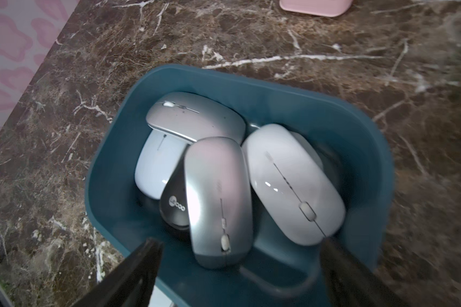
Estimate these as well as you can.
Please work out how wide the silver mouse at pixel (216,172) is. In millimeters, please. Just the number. 56
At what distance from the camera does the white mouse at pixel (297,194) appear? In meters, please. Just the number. 0.152
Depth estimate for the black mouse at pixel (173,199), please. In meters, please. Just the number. 0.186
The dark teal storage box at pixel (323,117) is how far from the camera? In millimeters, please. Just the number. 147
